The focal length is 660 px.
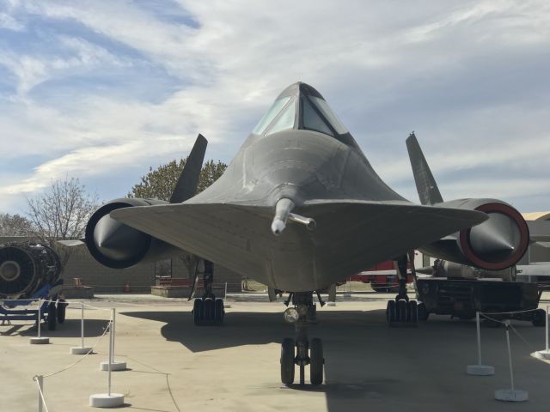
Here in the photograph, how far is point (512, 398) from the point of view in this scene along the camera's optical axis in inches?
279

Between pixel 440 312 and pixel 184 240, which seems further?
pixel 440 312

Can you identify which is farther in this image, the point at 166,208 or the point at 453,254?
the point at 453,254

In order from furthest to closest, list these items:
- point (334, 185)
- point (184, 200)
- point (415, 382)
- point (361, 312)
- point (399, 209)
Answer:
point (361, 312), point (184, 200), point (415, 382), point (334, 185), point (399, 209)

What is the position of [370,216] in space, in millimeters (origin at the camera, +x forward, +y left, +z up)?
(5684, -831, -93)

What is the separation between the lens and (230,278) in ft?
117

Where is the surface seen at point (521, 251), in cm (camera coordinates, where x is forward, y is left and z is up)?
(1027, -386, -72)

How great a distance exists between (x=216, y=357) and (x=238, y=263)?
4.06m

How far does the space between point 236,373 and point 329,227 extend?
12.9 feet

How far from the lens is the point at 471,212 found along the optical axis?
244 inches

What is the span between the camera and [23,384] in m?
7.86

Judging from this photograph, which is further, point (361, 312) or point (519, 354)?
point (361, 312)

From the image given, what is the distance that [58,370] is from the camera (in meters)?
9.03

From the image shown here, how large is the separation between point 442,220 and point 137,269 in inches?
1232

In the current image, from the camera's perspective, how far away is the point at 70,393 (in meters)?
7.38

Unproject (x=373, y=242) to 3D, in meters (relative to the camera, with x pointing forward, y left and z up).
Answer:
(6.18, -0.93, -0.34)

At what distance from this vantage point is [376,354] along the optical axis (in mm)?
10578

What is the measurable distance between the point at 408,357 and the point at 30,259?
8.46 metres

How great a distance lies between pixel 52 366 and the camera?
930 cm

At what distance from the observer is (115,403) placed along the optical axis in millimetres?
6719

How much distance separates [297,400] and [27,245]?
32.4 ft

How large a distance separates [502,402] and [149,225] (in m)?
4.20

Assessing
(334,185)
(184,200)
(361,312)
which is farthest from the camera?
(361,312)
